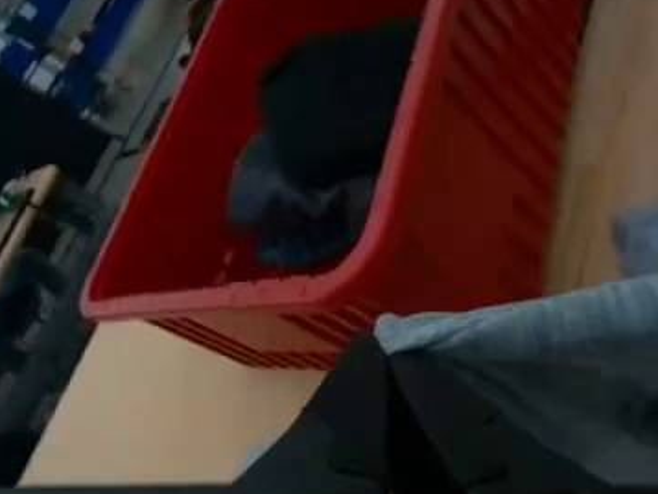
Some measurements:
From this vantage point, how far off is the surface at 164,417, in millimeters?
I'd say 823mm.

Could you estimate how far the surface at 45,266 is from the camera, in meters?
It's roughly 2.676m from the lens.

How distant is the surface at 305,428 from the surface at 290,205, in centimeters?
They're about 52.0cm apart.

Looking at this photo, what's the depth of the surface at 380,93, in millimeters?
Around 576mm.

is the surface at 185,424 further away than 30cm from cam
Yes

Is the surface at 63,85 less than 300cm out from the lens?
No

